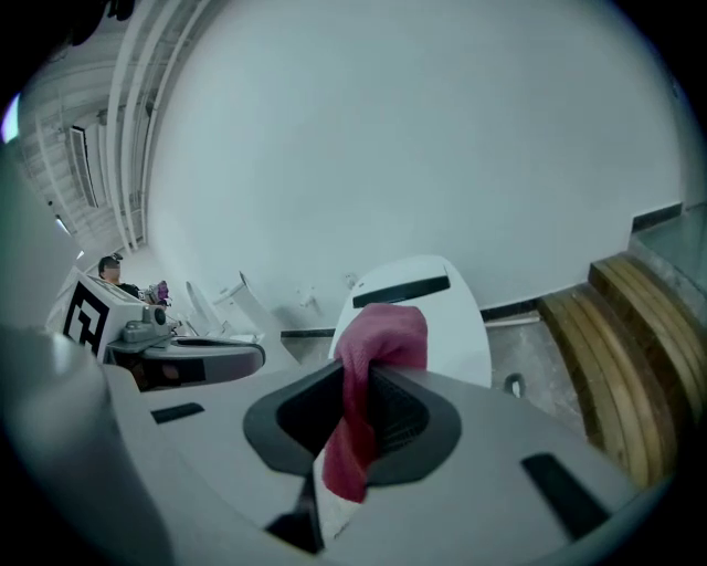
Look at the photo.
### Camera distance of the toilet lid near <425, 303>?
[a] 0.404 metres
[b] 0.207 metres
a

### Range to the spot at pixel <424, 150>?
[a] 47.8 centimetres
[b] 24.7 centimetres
a

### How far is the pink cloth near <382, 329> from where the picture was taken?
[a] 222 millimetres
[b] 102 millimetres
b

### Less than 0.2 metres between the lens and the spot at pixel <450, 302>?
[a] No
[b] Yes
a

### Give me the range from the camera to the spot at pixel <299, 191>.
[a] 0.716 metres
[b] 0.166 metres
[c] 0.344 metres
a

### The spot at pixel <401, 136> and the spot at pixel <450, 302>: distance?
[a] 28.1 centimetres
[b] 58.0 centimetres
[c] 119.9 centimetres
b

